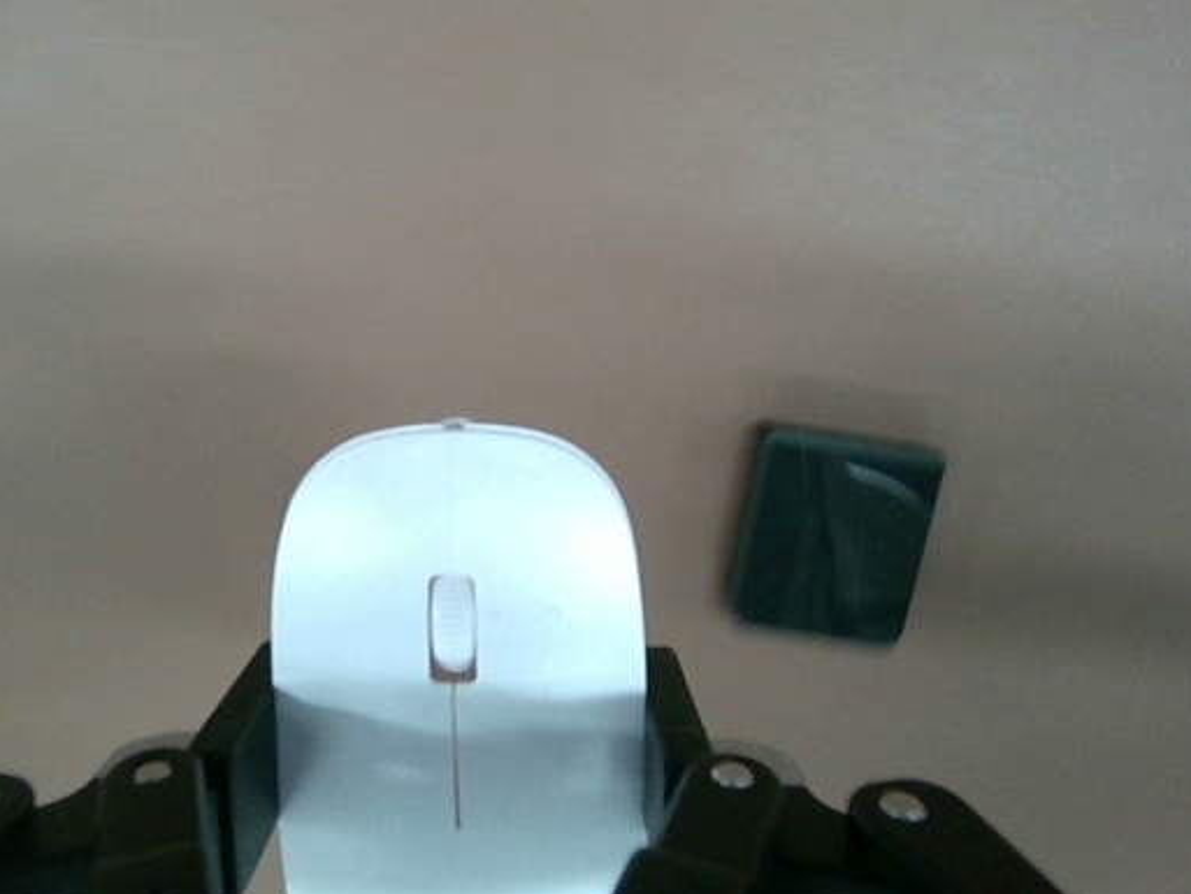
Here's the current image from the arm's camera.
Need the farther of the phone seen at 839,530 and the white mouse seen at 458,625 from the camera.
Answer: The phone.
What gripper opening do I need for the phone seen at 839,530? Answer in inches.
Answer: 3.0 inches.
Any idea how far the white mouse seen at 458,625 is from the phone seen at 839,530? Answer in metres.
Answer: 0.253 metres.
